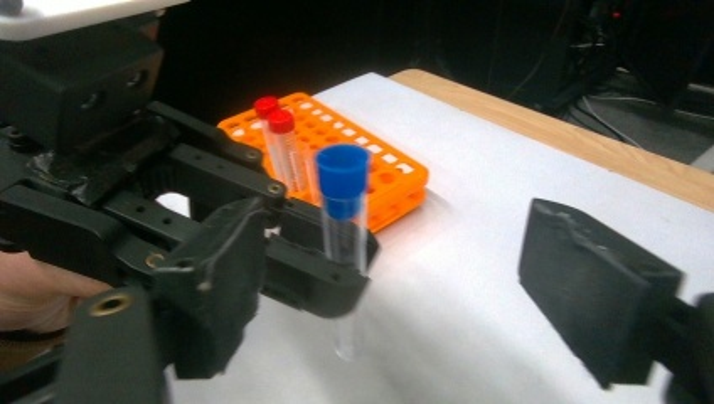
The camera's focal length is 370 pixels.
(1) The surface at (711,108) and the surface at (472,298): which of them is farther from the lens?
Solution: The surface at (711,108), by depth.
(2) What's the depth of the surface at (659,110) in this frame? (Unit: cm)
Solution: Close to 161.4 centimeters.
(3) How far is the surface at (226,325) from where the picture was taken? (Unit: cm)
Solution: I'd say 7.3 centimeters.
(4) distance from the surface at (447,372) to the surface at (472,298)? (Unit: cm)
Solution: approx 6.3 centimeters
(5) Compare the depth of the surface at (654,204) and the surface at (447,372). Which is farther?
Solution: Farther: the surface at (654,204)
